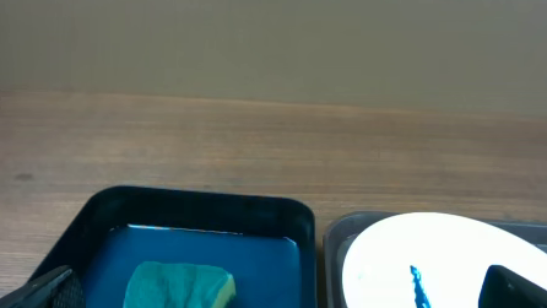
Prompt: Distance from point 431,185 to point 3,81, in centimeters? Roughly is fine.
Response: 64

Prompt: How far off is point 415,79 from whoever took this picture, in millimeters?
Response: 597

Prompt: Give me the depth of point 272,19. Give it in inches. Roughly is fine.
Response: 22

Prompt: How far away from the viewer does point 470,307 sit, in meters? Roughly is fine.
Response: 0.30

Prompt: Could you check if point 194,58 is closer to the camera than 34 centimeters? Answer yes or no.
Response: no

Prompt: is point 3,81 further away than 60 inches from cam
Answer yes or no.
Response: no

